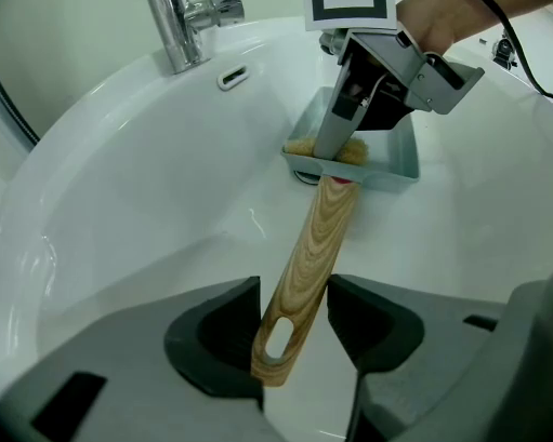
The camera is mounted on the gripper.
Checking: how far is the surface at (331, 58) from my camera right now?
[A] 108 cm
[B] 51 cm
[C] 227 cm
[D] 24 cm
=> D
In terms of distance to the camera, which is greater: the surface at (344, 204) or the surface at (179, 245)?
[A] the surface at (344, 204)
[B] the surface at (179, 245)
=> B
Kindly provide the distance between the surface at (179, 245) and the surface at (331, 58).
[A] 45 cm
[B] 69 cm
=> A
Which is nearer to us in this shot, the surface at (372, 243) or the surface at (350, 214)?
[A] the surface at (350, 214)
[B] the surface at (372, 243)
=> A
